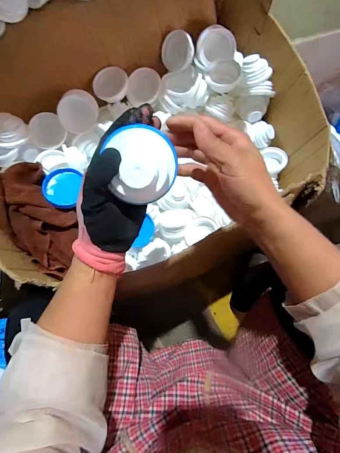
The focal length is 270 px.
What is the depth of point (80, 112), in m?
0.55
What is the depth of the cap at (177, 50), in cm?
57.4
